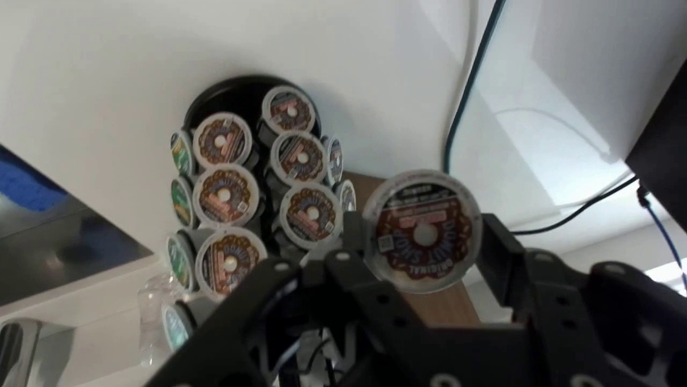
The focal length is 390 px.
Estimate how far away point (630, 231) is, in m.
1.01
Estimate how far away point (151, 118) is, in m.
0.40
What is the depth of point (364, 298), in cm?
9.6
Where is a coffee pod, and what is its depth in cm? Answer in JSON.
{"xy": [421, 213], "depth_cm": 15.7}
